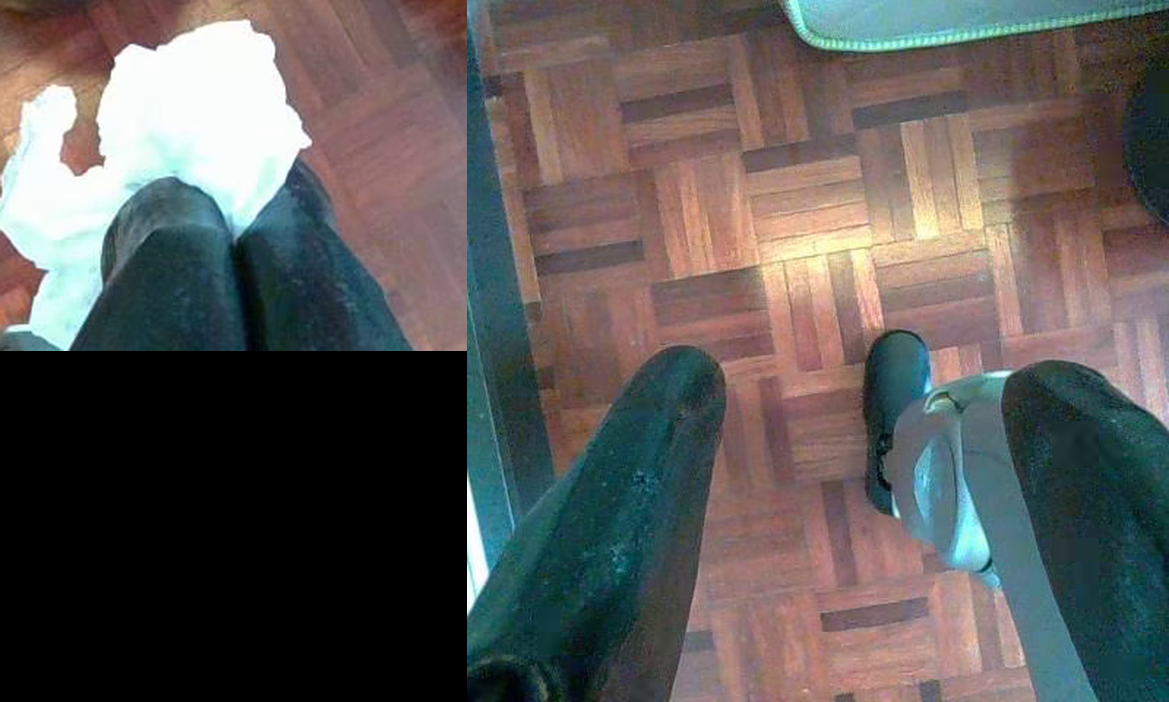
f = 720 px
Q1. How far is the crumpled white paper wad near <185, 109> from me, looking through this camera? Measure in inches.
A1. 3.5

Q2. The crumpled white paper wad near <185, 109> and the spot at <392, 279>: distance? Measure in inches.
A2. 24.2

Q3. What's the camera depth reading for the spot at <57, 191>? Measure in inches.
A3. 4.0

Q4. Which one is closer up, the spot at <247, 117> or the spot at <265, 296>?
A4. spot at <265, 296>

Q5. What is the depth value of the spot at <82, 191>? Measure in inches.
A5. 3.9

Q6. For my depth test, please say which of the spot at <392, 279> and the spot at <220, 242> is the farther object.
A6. spot at <392, 279>

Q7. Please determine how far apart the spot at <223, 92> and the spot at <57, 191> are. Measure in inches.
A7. 1.1

